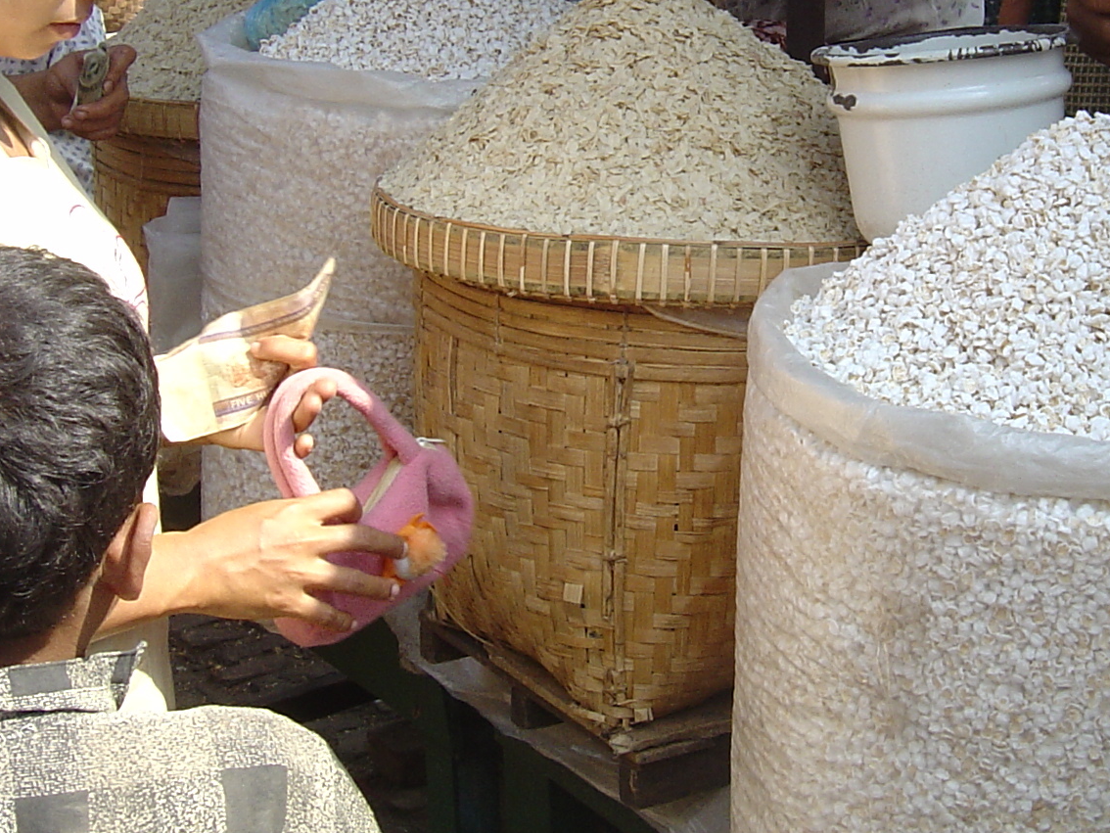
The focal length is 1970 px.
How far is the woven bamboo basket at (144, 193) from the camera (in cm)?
274.4
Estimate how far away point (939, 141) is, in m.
1.638
